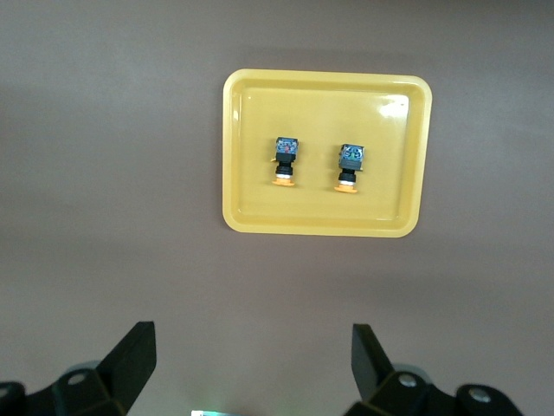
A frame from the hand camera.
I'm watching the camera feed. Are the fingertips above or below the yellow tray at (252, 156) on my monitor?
below
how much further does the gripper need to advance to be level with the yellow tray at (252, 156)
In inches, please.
16.8in
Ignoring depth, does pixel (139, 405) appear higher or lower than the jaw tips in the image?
lower
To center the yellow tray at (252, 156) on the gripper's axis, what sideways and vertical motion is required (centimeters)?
3.1cm to the left, 10.2cm up
